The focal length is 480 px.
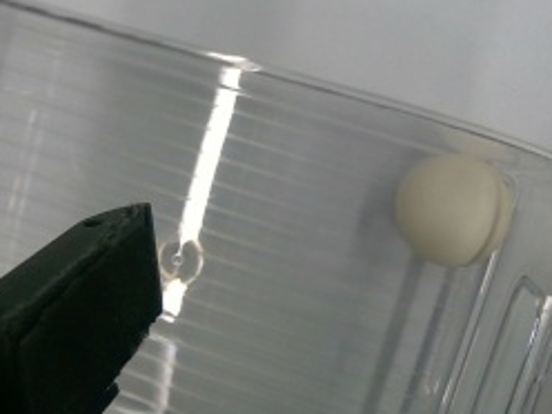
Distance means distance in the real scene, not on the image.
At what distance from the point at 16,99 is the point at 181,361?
140 millimetres

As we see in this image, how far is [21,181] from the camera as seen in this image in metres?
0.241

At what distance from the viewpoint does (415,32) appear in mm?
189

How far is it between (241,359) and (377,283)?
0.232 ft

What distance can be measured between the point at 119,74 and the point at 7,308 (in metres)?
0.179

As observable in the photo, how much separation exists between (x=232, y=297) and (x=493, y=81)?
0.144 m

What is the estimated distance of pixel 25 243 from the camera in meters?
0.244

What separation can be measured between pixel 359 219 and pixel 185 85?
0.310 feet

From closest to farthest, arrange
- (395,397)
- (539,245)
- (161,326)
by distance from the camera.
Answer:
(539,245) < (395,397) < (161,326)

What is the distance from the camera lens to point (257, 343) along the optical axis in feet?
0.724

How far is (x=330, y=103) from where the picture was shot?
0.658 feet

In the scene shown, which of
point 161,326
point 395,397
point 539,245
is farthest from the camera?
point 161,326

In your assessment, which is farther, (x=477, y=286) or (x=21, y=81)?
(x=21, y=81)

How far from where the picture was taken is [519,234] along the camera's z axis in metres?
0.187

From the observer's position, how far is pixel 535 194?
0.183 m

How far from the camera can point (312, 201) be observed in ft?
0.677

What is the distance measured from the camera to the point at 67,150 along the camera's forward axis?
0.233 metres

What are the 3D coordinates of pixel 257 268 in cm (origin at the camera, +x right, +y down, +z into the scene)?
(-0.7, 2.7, 21.6)

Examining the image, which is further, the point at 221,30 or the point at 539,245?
the point at 221,30

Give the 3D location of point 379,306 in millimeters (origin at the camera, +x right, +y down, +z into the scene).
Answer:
(45, 42, 204)

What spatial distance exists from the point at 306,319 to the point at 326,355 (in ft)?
0.059

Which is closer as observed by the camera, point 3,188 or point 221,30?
point 221,30

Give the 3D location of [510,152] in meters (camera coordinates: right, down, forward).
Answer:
(0.095, -0.022, 0.184)
